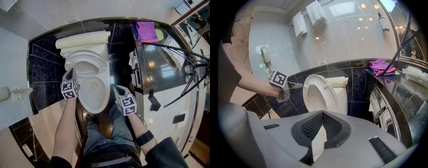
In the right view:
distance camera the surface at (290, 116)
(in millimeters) Maybe 545 mm.
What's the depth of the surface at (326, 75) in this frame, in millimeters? Roughly 548 mm from the viewpoint.
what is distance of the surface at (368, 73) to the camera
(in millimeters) It's 292 mm away.
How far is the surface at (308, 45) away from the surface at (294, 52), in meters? roughly 0.274 m
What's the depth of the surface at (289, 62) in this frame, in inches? Around 21.8 in.
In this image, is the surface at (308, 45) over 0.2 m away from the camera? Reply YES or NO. YES.
